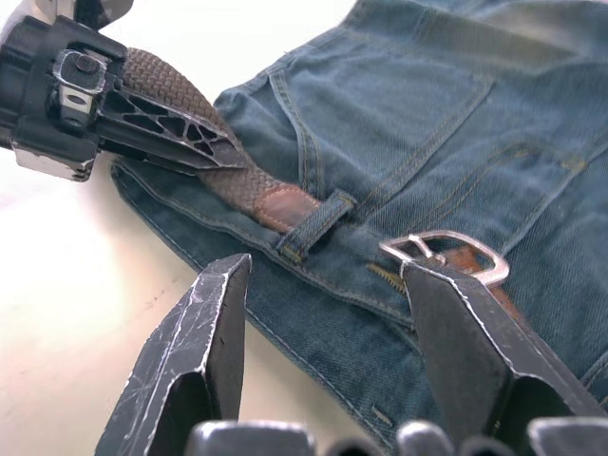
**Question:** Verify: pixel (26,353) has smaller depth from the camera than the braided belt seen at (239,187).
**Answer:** yes

